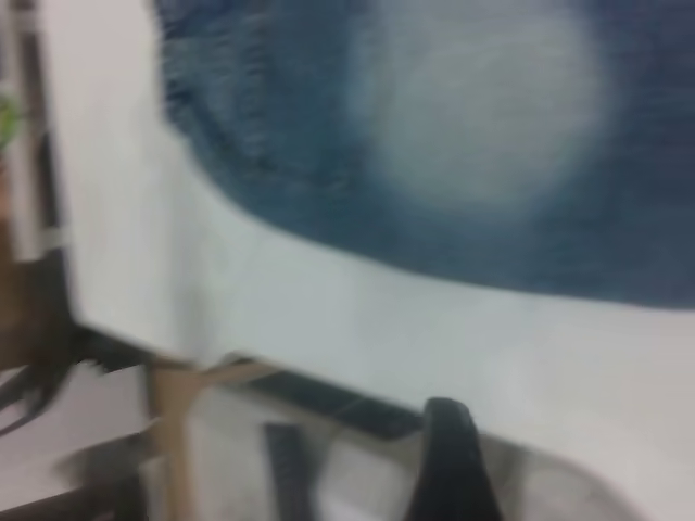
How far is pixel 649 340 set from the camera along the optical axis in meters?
0.281

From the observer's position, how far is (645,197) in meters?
0.251

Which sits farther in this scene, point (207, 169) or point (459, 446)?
point (207, 169)

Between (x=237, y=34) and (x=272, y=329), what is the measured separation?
0.196 meters

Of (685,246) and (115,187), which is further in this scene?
(115,187)

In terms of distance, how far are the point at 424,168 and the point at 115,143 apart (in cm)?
41.0

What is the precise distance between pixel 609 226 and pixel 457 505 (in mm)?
202

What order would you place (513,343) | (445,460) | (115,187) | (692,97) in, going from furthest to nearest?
(115,187)
(513,343)
(692,97)
(445,460)

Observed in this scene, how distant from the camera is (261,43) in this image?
40.8 cm

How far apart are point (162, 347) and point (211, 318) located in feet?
0.397

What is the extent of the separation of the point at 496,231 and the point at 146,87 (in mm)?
383

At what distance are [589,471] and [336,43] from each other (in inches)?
9.81

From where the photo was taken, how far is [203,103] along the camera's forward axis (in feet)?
1.556

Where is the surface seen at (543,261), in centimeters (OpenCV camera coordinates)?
(8.7, -0.2, 28.6)

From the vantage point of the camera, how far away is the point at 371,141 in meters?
0.348

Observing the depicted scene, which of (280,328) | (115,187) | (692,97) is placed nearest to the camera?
(692,97)

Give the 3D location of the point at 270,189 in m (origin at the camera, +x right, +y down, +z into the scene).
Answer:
(-0.045, -0.049, 0.420)

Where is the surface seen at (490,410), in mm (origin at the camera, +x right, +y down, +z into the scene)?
(77, 75, 343)

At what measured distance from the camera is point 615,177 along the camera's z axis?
257 millimetres

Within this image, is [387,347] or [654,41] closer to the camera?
[654,41]

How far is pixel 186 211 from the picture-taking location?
539 mm

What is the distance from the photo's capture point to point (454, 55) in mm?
303

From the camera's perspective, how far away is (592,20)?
260 millimetres
